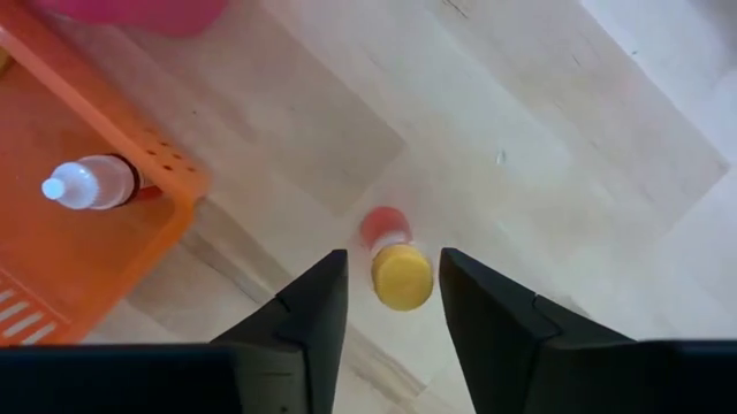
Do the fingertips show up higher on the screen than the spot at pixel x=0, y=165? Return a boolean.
False
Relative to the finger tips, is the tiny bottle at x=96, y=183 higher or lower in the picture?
Higher
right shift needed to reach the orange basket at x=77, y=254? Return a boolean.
False
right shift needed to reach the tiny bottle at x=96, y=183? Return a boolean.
False
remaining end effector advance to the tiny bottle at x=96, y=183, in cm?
~1.1 cm
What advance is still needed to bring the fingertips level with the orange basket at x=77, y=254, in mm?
~44 mm
